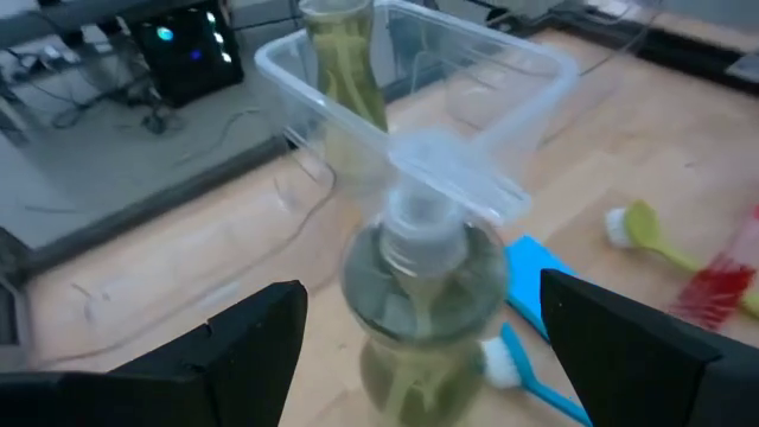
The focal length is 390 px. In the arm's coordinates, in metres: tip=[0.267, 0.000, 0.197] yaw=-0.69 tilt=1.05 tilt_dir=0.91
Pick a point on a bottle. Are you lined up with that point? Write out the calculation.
Bottle: pixel (425, 278)
Where the gripper would land, going straight down: (416, 327)
Gap right in the image ≈ 0.003 m
Gap up in the image ≈ 0.013 m
Image right, in the arm's axes = (cos(yaw), sin(yaw)) = (cos(-0.69), sin(-0.69)) = (0.771, -0.637)
Image up, in the arm's axes = (-sin(yaw), cos(yaw)) = (0.637, 0.771)
Move = gap right × image right + gap up × image up = 0.003 × (0.771, -0.637) + 0.013 × (0.637, 0.771) = (0.011, 0.008) m
New position = tip + move = (0.267, 0.000) + (0.011, 0.008) = (0.278, 0.008) m
Length of the move = √(0.011² + 0.008²) = 0.014 m
Lined up (within 0.02 m)? 0.014 < 0.02, so yes
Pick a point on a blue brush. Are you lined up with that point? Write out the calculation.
Blue brush: pixel (510, 373)
Where the gripper would land, going straight down: (416, 327)
Gap right in the image ≈ 0.072 m
Gap up in the image ≈ 0.036 m (measured in the arm's xy plane; from this camera angle, the point appears below the landing spot)
Image right, in the arm's axes = (cos(yaw), sin(yaw)) = (cos(-0.69), sin(-0.69)) = (0.771, -0.637)
Image up, in the arm's axes = (-sin(yaw), cos(yaw)) = (0.637, 0.771)
Move = gap right × image right + gap up × image up = 0.072 × (0.771, -0.637) + 0.036 × (0.637, 0.771) = (0.078, -0.018) m
New position = tip + move = (0.267, 0.000) + (0.078, -0.018) = (0.345, -0.018) m
Length of the move = √(0.078² + (-0.018)²) = 0.080 m
Lined up (within 0.02 m)? 0.080 ≥ 0.02, so no
